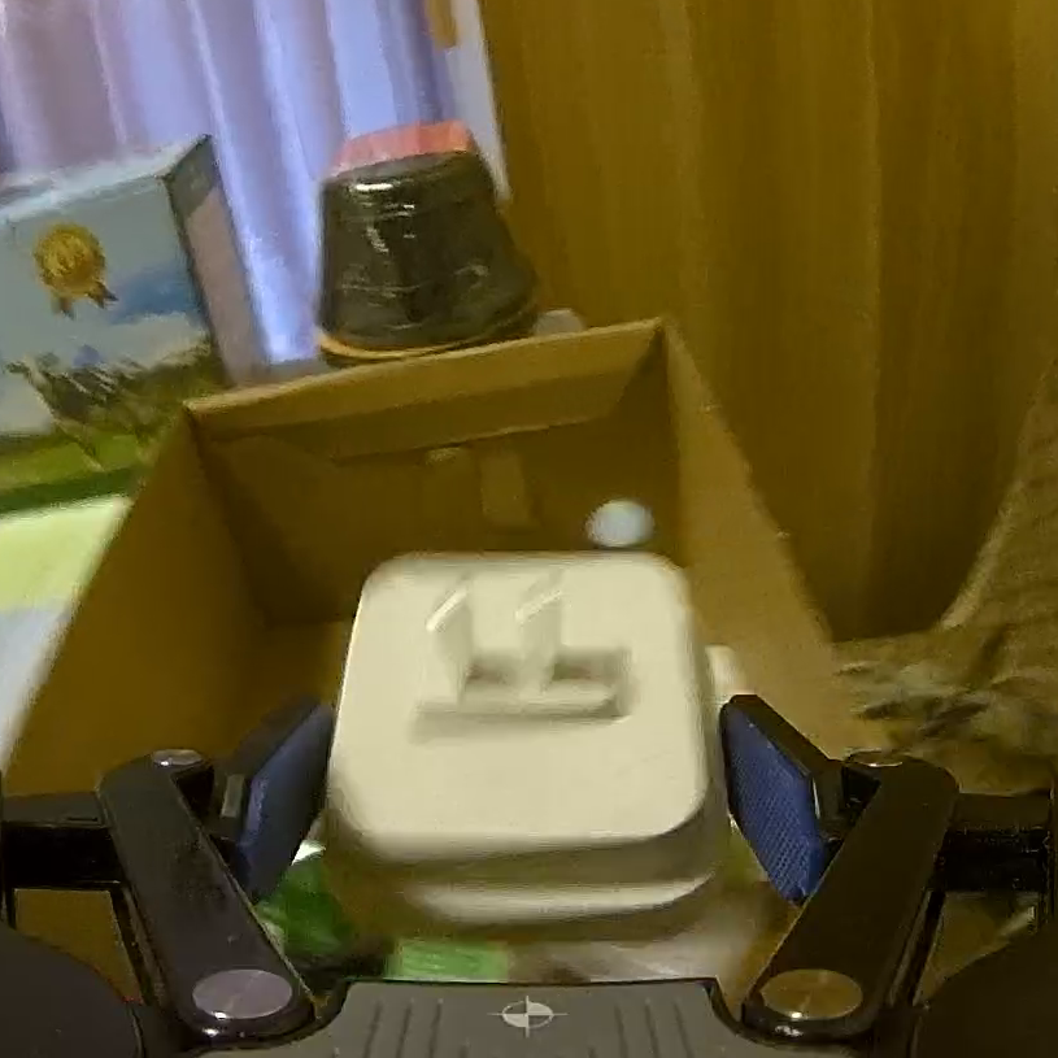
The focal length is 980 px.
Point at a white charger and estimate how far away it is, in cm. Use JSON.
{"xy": [523, 740], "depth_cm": 12.2}
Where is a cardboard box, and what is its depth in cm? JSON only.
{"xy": [452, 414], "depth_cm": 40.1}
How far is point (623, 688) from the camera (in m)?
0.127
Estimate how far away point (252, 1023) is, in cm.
5.4
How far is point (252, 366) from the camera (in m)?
0.643
